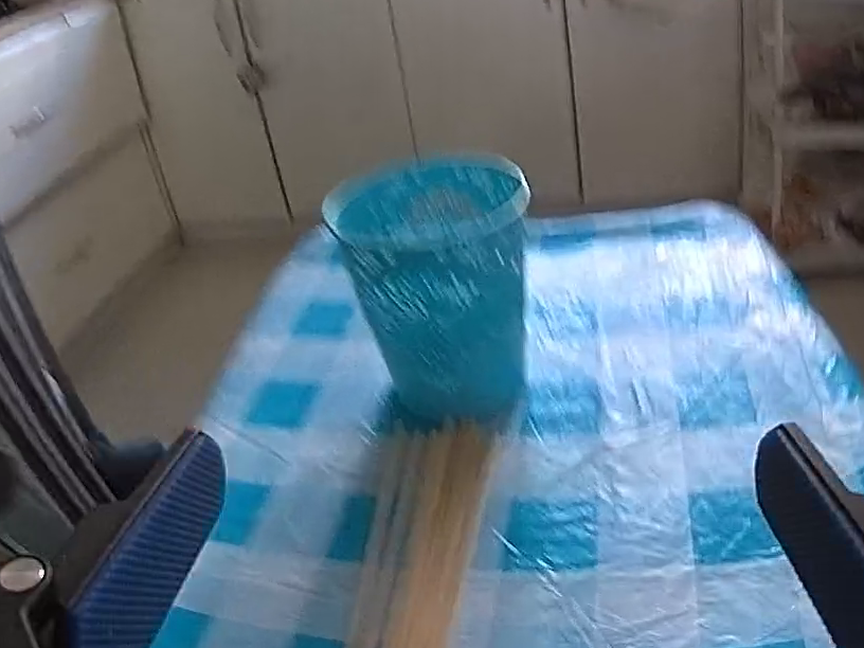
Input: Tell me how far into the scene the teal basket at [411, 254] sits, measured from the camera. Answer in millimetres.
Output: about 379 mm
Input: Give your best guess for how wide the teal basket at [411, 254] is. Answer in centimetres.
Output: about 10.9 cm
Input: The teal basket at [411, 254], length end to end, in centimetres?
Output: about 19.3 cm
